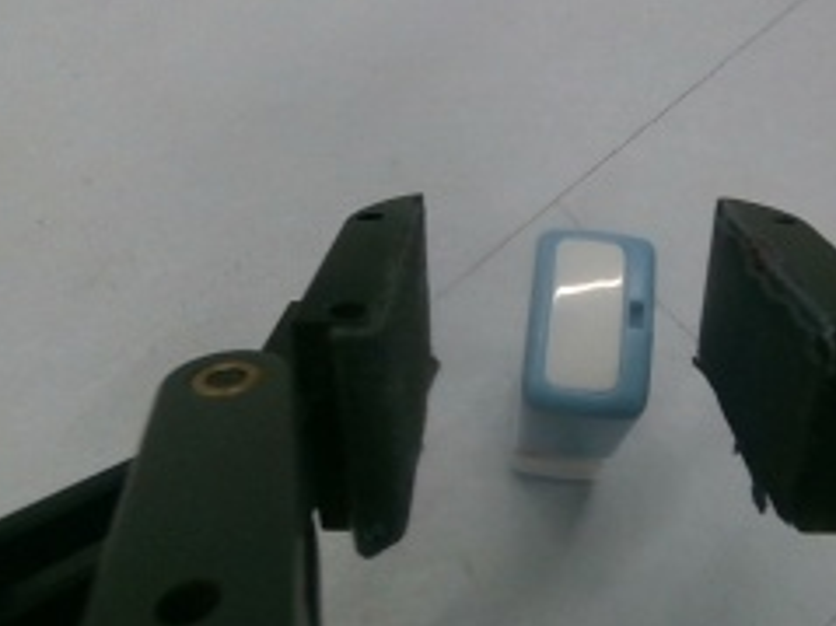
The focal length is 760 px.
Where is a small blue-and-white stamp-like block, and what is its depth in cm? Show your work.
Location: (585, 358)
Opposite edges: (524, 350), (650, 361)
Span in pixels = √((650 − 524)² + (361 − 350)²) = 126 px
Real span ≈ 1.4 cm
Distance = focal length × real span / span in pixels = 760 × 1.4 / 126 = 8.4 cm
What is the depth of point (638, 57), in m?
0.166
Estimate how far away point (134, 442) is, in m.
0.138
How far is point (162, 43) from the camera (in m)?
0.167
